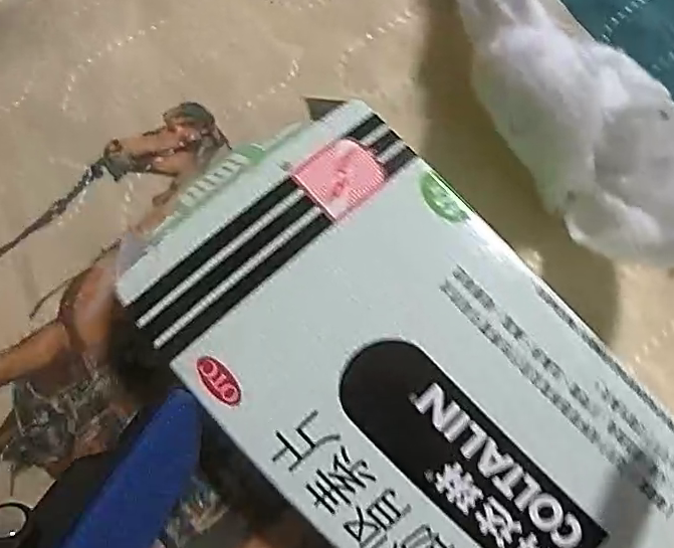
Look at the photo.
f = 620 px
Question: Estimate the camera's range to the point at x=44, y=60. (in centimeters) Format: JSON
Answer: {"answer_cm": 15.1}

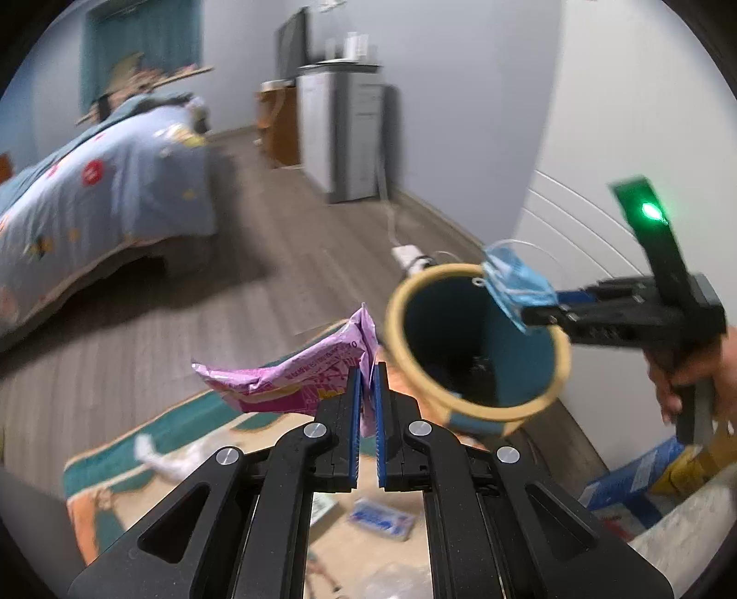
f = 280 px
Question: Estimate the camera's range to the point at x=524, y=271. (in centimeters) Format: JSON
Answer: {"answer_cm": 23.4}

